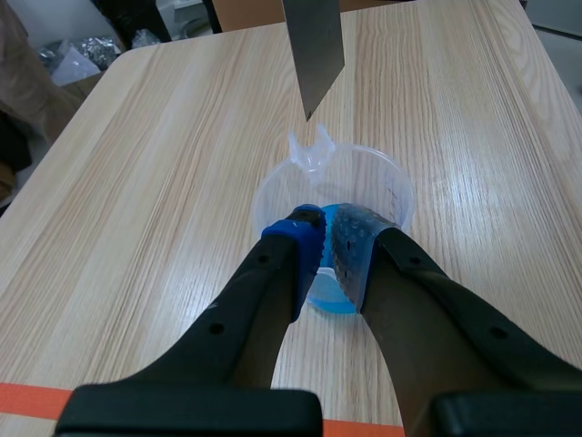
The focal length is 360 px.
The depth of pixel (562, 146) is thirty centimetres.
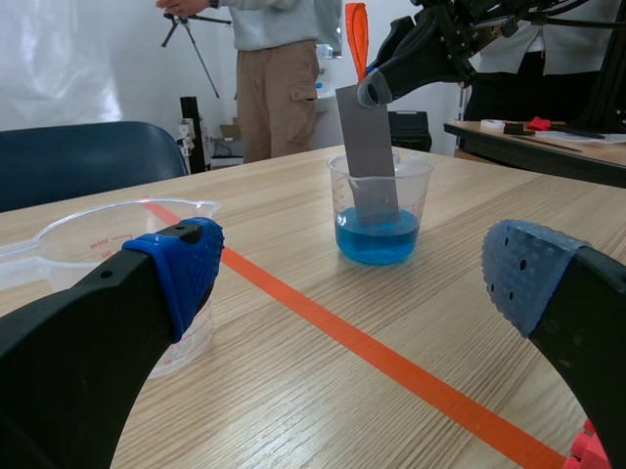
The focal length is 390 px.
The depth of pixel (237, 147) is two hundred sixty-five centimetres.
